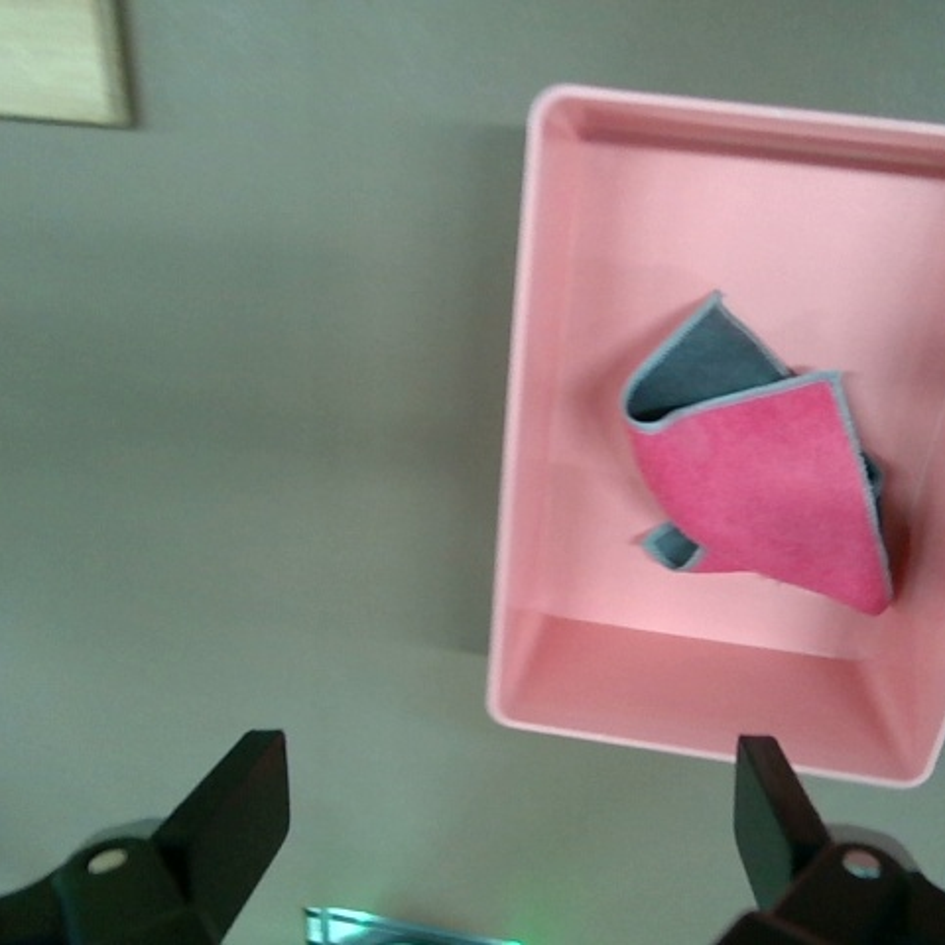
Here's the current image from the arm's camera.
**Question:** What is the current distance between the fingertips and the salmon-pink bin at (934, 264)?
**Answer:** 359 millimetres

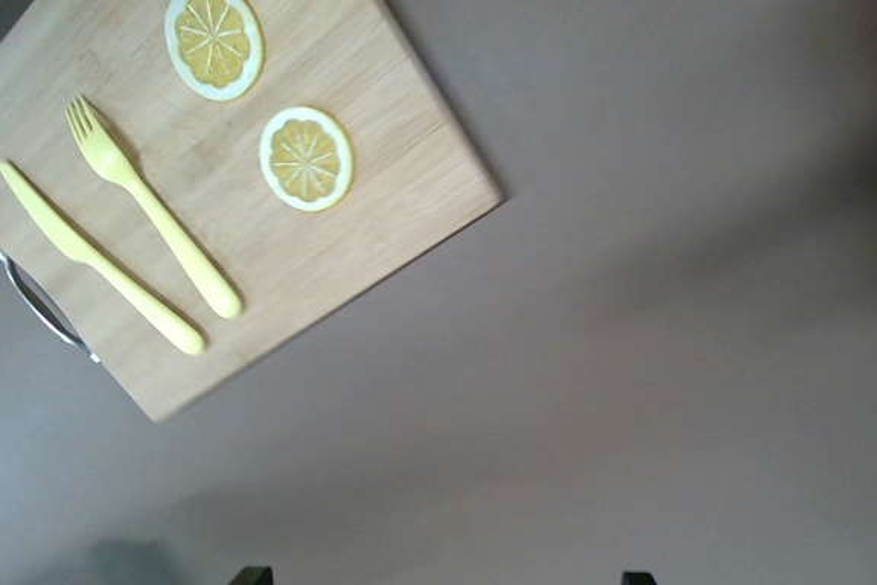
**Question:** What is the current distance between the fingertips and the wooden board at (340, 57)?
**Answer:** 291 millimetres

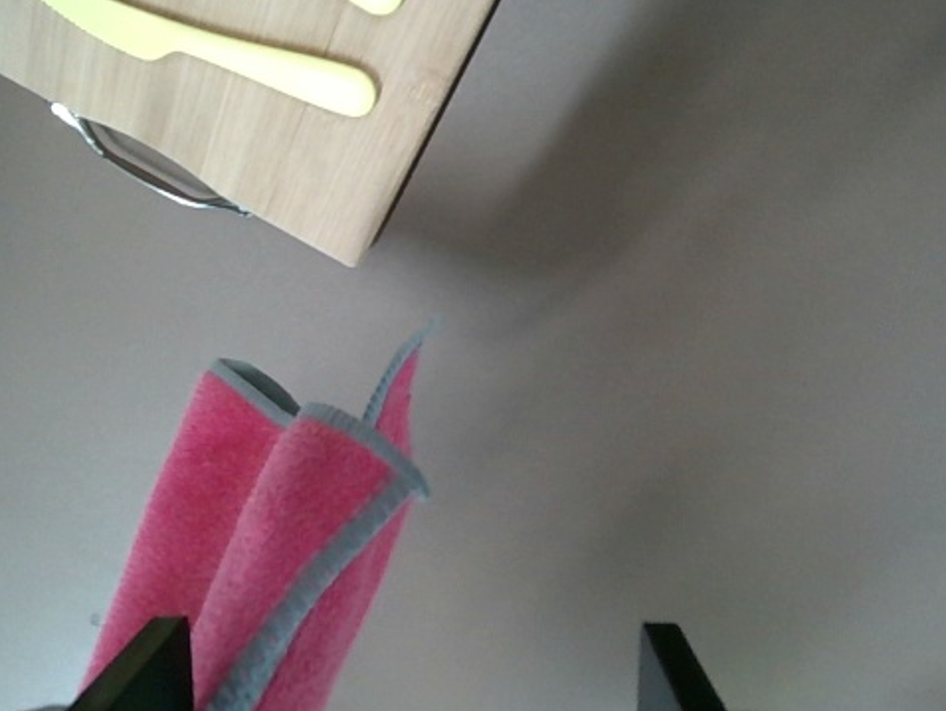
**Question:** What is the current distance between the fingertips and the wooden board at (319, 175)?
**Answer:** 265 millimetres

